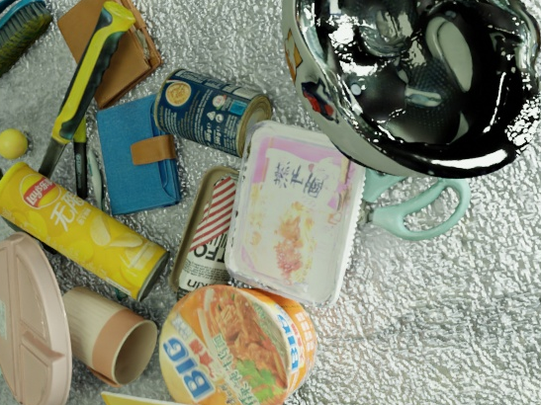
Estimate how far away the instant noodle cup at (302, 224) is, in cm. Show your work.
Edges: (316, 132), (275, 293)
Actual span ≈ 17.3 cm
Span in pixels = √((316 - 275)² + (293 - 132)²) = 166 px
Focal length ≈ 910 px
Depth = focal length × actual span / span in pixels = 910 × 17.3 / 166 = 94.8 cm
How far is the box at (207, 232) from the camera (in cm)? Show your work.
Edges: (224, 166), (180, 298)
Actual span ≈ 15.7 cm
Span in pixels = √((224 - 180)² + (298 - 166)²) = 139 px
Depth = focal length × actual span / span in pixels = 910 × 15.7 / 139 = 102.8 cm
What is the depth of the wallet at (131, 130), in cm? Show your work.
Edges: (130, 101), (149, 209)
Actual span ≈ 13.2 cm
Span in pixels = √((149 - 130)² + (209 - 101)²) = 110 px
Depth = focal length × actual span / span in pixels = 910 × 13.2 / 110 = 109.2 cm
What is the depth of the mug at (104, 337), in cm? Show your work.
Edges: (63, 300), (156, 346)
Actual span ≈ 12.4 cm
Span in pixels = √((156 - 63)² + (346 - 300)²) = 104 px
Depth = focal length × actual span / span in pixels = 910 × 12.4 / 104 = 108.5 cm
